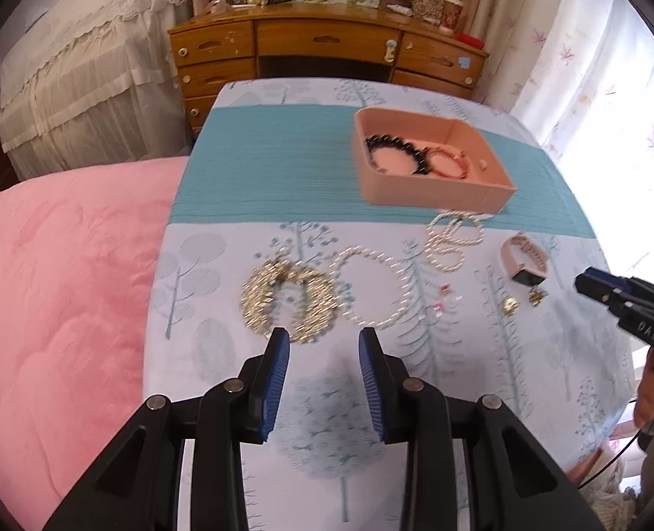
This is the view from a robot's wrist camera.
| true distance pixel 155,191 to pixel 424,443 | 0.531 m |
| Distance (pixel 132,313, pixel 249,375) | 0.344 m |
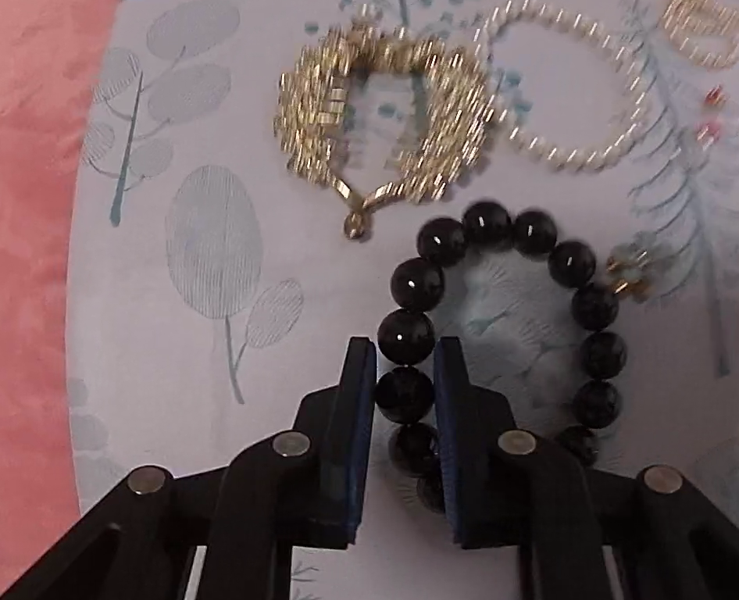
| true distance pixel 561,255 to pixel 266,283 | 0.092 m |
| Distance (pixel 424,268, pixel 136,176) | 0.115 m |
